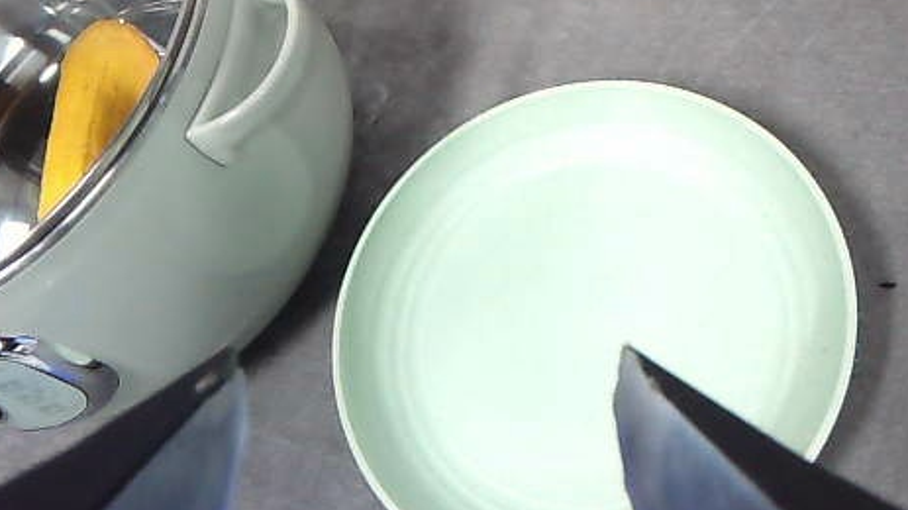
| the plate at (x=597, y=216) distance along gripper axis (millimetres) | 225 |
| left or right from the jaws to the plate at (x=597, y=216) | right |
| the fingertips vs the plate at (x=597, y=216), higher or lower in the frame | lower |
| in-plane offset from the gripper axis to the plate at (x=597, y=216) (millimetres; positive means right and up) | 70, -67 |
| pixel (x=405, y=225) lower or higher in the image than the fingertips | higher |
